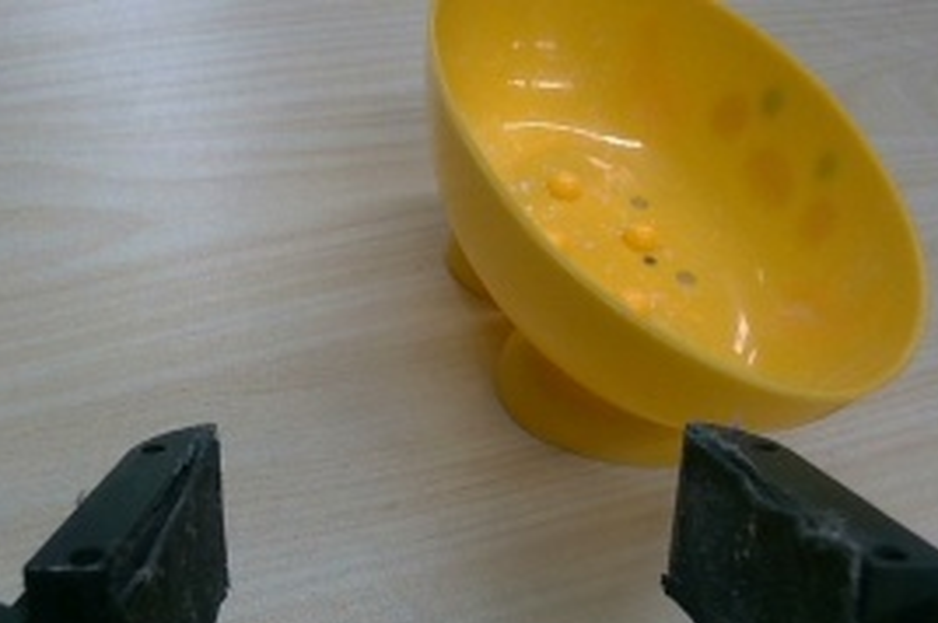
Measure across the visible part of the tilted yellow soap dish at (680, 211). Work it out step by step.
Physical size ≈ 7.8 cm
Edges: (450, 245), (895, 191)
Size in the image = √((895 - 450)² + (245 - 191)²) = 448 px
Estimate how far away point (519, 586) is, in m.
0.14
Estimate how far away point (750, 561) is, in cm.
8.4
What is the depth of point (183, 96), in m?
0.22
